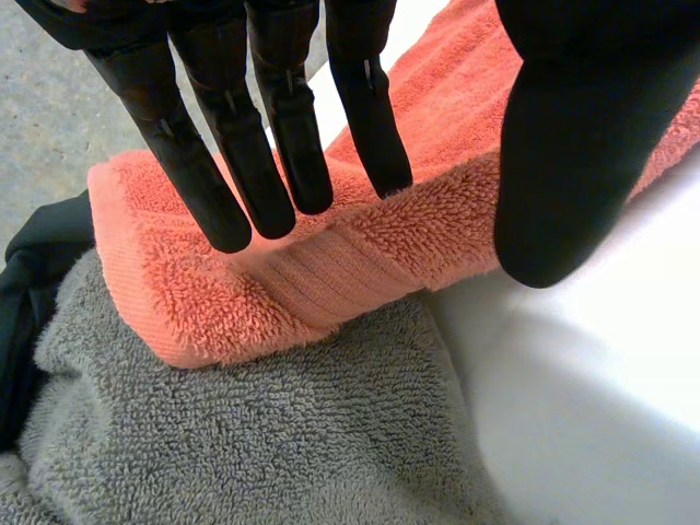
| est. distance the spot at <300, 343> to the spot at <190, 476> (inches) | 2.1 |
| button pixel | Not in the image |
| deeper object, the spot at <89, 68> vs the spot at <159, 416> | spot at <89, 68> |
